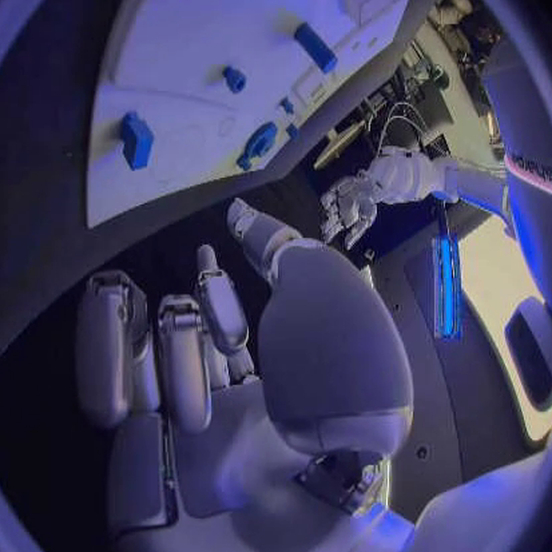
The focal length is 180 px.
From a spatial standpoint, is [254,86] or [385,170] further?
[385,170]

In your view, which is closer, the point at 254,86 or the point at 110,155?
the point at 110,155

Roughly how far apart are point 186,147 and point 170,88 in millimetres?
73

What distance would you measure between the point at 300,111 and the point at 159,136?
265 millimetres

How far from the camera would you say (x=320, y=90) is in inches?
9.20

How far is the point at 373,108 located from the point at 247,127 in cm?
139.1

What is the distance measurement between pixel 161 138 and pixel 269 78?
115 mm

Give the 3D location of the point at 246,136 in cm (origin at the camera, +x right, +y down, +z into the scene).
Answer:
(-3.9, -15.9, 22.6)

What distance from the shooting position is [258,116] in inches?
7.92

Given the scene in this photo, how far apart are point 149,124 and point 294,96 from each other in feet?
0.690

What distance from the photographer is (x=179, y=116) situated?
0.108 m

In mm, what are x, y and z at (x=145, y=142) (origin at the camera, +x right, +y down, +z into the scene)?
(-74, -63, 76)

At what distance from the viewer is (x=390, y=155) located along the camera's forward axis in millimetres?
330

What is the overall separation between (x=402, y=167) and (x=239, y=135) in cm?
34.8

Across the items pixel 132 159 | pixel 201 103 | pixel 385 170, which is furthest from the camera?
pixel 385 170

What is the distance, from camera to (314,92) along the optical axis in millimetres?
230

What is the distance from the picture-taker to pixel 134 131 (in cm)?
7.1

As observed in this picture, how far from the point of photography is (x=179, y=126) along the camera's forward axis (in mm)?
117

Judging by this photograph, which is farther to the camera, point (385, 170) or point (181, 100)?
point (385, 170)

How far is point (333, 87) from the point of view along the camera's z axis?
0.846 ft

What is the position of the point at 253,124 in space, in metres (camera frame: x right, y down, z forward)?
(-0.028, -0.163, 0.210)

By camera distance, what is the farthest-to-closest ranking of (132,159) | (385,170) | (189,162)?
(385,170), (189,162), (132,159)

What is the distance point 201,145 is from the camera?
0.163 metres
